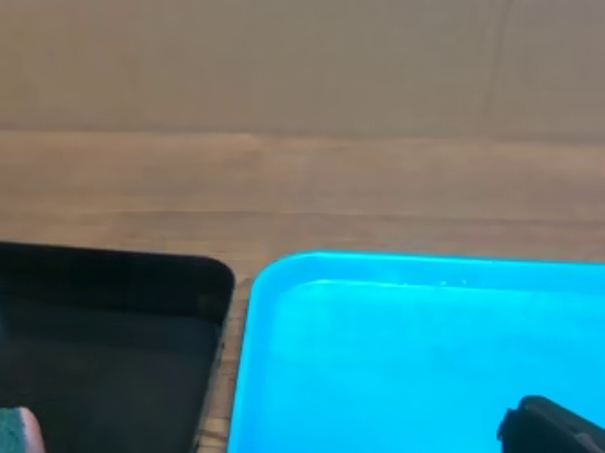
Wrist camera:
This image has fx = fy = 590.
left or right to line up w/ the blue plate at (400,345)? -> right
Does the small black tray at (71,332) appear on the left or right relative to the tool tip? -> left
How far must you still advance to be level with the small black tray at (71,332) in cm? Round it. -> 22
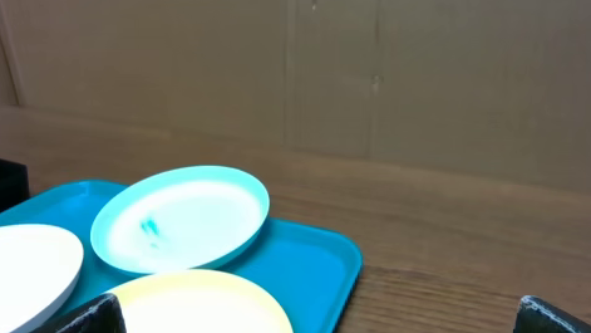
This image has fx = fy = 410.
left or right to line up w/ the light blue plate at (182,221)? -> left
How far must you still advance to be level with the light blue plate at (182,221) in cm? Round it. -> 32
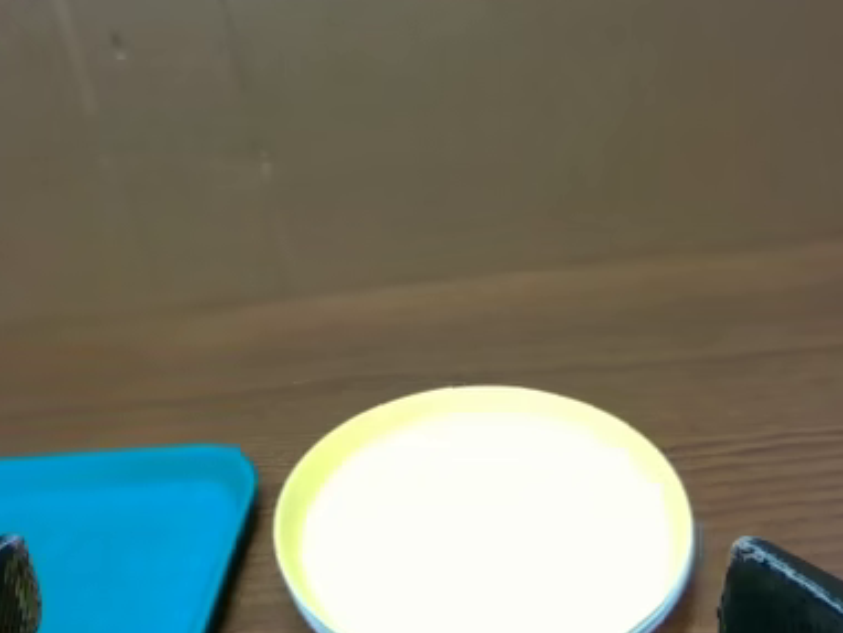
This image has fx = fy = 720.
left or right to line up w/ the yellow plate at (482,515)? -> right
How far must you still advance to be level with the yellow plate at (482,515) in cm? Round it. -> 20
